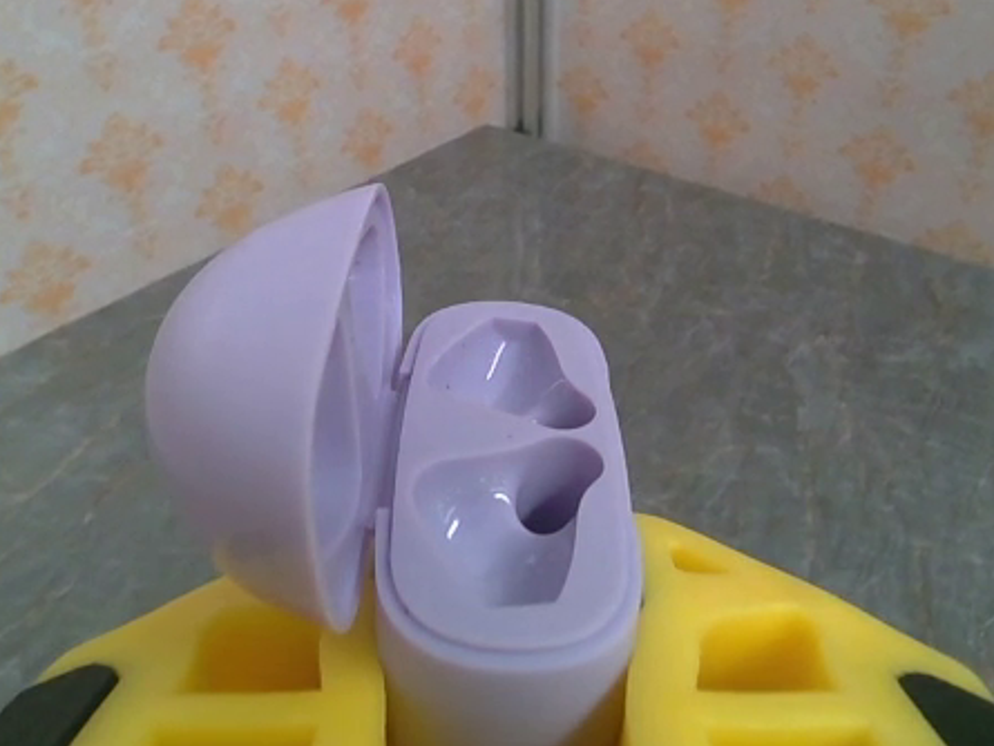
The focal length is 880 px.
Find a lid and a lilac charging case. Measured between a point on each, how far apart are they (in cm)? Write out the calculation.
Lid: at (275, 351), depth ≈ 6.2 cm
Lilac charging case: at (421, 470), depth ≈ 7.3 cm
Gap in the image plane ≈ 1.5 cm
Depth gap = 7.3 - 6.2 = 1.1 cm
Total distance = sqrt(gap in the image plane^2 + depth gap^2) = sqrt(1.5^2 + 1.1^2) = 1.9 cm
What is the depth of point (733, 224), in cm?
67.9
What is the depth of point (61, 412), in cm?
49.9
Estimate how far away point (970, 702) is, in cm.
5.8
